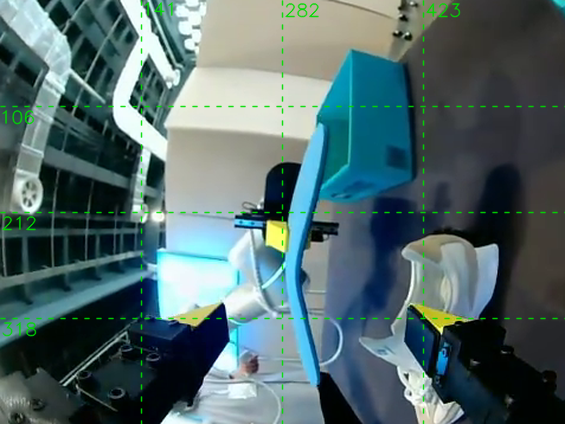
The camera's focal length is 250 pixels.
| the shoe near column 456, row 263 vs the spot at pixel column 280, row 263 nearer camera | The shoe near column 456, row 263. |
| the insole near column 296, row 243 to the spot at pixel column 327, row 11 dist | 8 feet. |
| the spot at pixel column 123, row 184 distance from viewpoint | 17 feet. |
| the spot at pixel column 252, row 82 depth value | 6 feet. |
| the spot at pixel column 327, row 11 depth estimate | 5 feet. |
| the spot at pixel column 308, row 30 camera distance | 6 feet. |
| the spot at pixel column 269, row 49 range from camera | 6 feet. |
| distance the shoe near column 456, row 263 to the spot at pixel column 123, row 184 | 21 feet. |
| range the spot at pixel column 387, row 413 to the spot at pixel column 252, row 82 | 7 feet. |
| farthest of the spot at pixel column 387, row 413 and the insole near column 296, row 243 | The spot at pixel column 387, row 413. |
